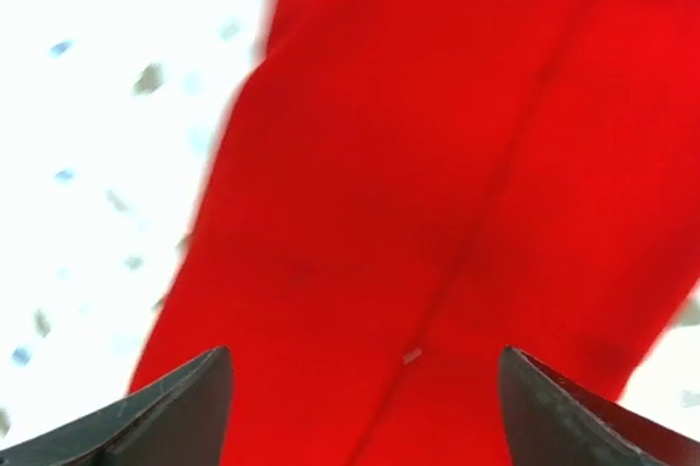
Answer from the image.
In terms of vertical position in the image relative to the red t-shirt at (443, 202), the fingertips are further down.
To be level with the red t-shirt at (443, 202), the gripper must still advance 3.7 in.
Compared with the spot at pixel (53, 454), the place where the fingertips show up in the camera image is higher.
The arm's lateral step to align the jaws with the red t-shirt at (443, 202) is 1.2 in right.
